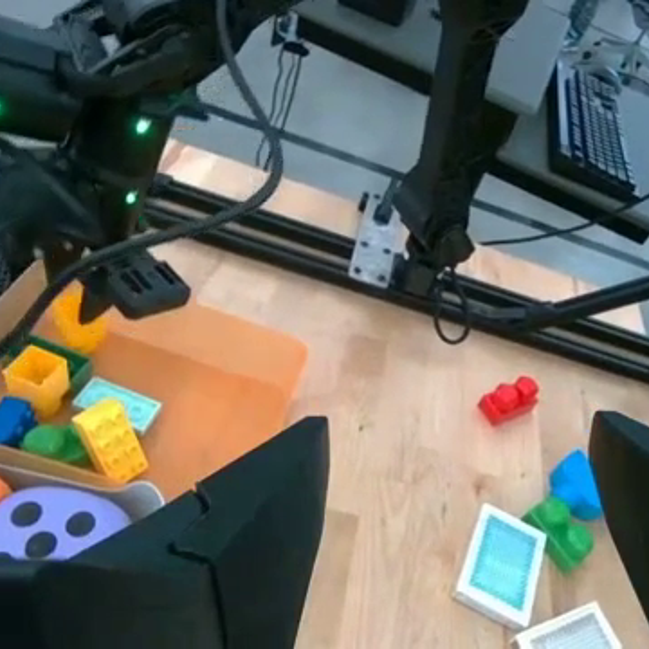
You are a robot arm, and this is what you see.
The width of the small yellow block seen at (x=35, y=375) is 2in.
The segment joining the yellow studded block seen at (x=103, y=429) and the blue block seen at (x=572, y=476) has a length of 17in.
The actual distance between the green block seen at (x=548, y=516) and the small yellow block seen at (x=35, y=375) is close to 18in.
